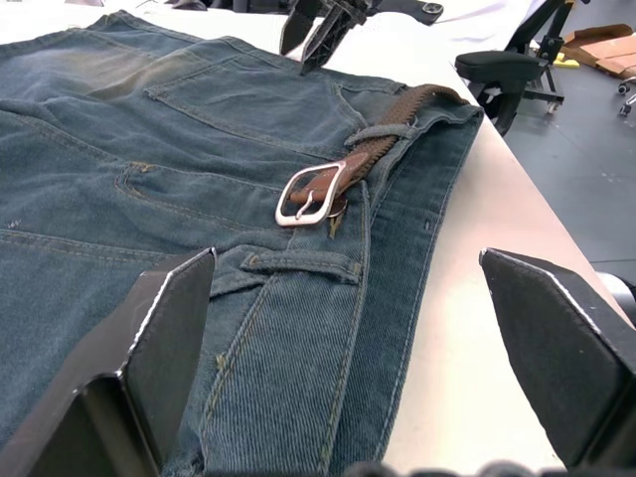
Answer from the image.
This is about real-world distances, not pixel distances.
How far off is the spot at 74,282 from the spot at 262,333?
11.2 cm

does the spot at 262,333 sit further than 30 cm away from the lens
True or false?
false

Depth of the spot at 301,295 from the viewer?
16.8 cm

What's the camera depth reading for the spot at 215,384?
13.7 cm

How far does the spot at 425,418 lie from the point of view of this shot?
15.7 cm

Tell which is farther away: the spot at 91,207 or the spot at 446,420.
the spot at 91,207

